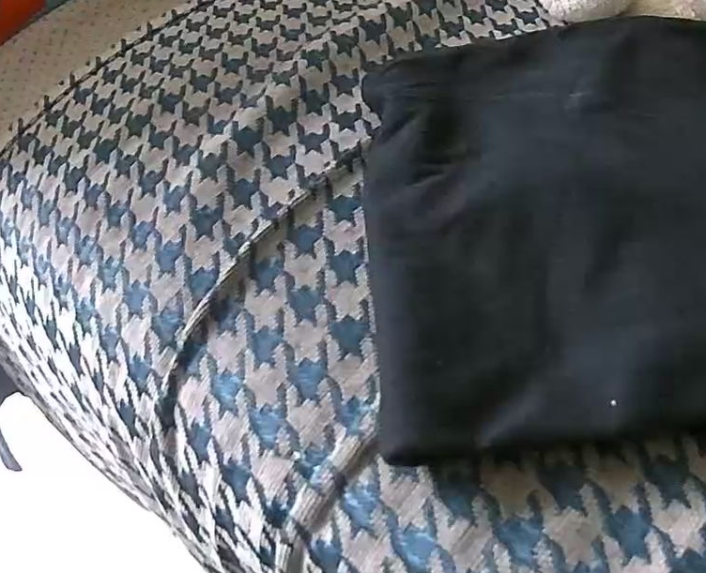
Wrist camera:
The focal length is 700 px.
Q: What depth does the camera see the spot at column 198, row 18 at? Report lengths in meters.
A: 0.444 meters
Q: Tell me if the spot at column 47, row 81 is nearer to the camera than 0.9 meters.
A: yes
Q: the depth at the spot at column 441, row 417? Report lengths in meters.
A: 0.200 meters
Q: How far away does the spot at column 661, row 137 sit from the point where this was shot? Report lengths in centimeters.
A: 25.4 centimeters
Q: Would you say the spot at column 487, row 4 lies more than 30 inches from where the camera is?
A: no
